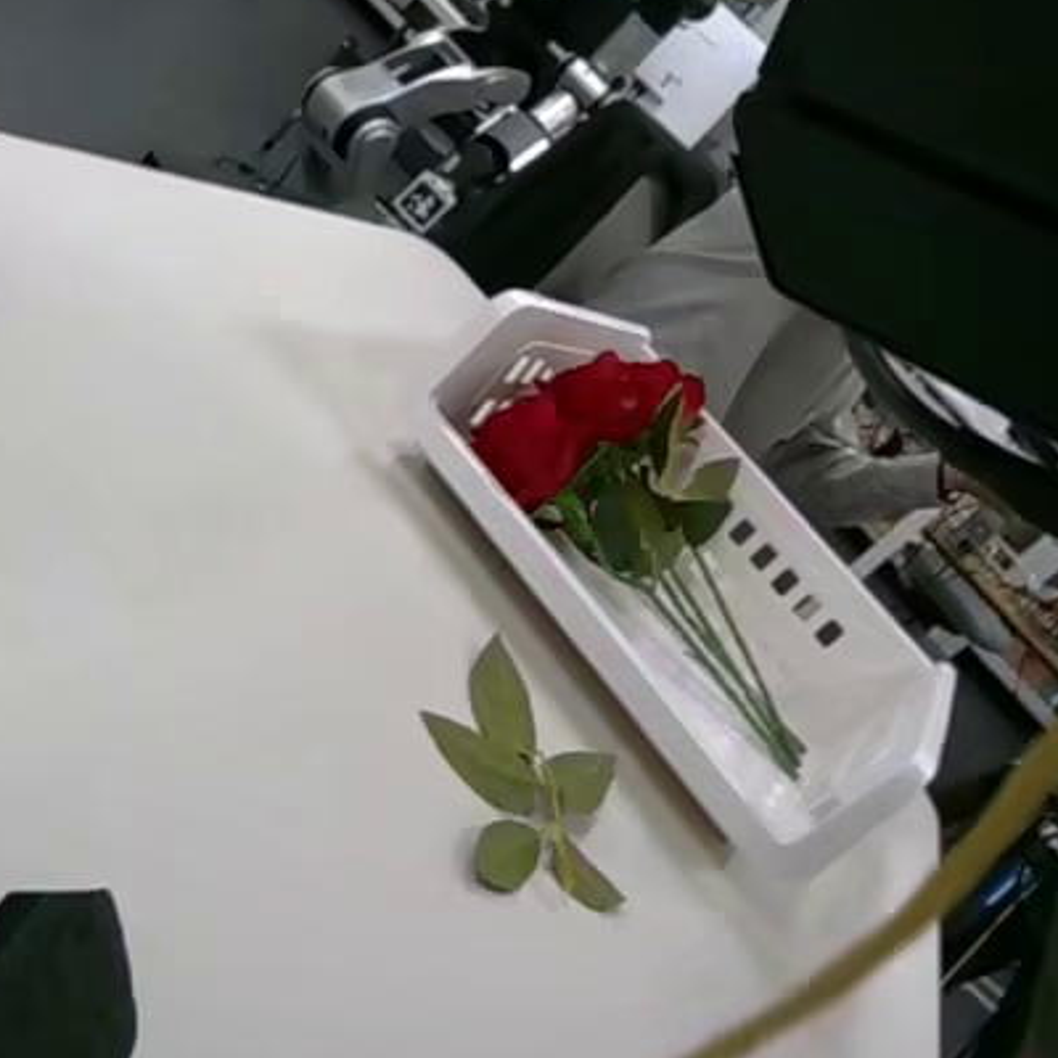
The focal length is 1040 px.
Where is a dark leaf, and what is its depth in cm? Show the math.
Pixel: (503, 855)
Opposite edges: (506, 821), (506, 892)
Size in pixels = 892 - 821 = 71 px
Physical size ≈ 3.0 cm
Depth = focal length · physical size / size in pixels = 1040 · 3.0 / 71 = 43.9 cm
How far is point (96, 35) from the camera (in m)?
3.00
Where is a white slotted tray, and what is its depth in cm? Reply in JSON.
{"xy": [821, 673], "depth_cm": 77.4}
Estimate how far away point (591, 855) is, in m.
0.48
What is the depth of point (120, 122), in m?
2.71
